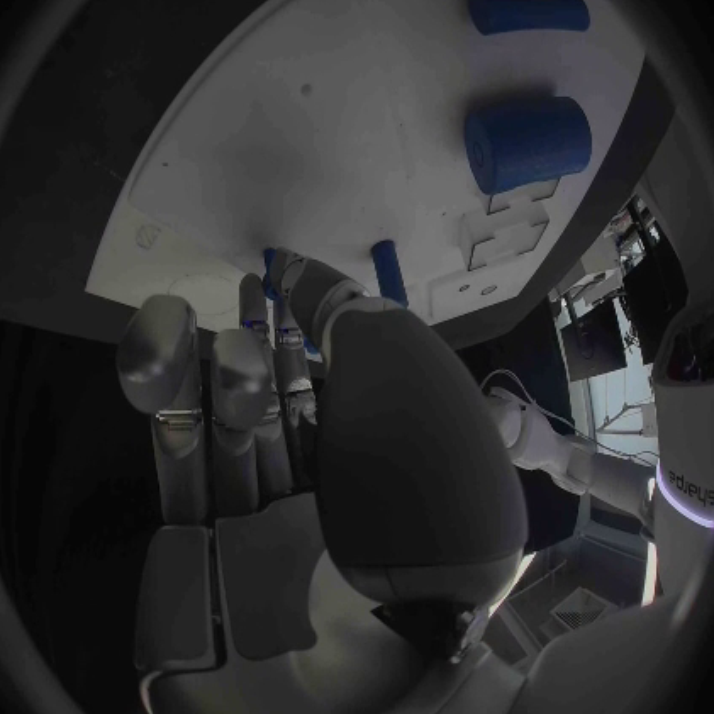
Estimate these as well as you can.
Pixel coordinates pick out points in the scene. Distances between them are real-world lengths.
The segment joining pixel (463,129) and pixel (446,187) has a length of 3.7 centimetres.
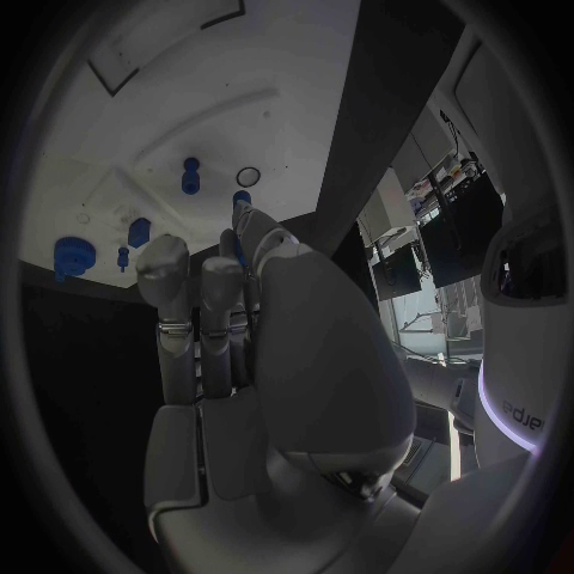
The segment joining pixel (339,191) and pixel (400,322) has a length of 377.2 centimetres.
